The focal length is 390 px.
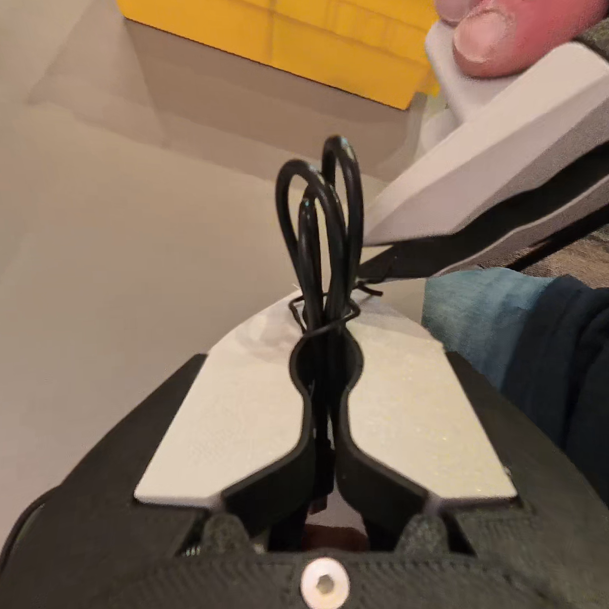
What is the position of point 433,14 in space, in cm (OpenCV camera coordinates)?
(9.4, -20.8, 28.0)

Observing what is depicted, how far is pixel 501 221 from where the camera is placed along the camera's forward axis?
0.117 meters

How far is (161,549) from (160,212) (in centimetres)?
27.3

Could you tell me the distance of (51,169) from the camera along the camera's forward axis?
29.4 cm

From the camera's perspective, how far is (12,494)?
0.717ft

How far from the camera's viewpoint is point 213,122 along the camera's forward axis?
0.332 metres

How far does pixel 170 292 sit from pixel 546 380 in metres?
0.288

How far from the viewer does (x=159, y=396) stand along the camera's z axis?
84 mm

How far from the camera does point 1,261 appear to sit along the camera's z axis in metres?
0.264

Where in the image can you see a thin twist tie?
[329,323]

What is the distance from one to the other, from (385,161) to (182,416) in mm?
320

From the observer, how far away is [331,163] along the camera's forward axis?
9.1 cm

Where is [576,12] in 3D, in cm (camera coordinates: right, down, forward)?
(6.2, -6.6, 8.6)

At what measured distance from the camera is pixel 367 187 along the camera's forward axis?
1.088ft

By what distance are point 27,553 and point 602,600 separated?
3.16 inches

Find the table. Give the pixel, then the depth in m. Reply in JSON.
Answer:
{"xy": [18, 207], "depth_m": 0.280}
